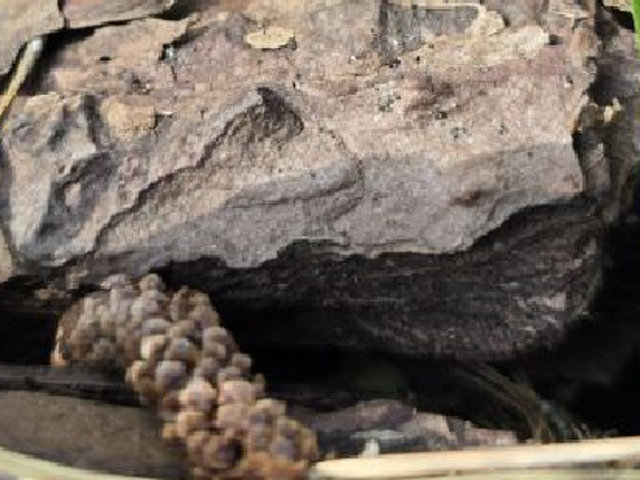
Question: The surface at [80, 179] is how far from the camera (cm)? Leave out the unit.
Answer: 16.4

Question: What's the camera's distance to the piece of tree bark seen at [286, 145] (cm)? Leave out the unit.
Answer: 16.3

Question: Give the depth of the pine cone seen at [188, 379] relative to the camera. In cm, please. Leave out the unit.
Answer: 15.3

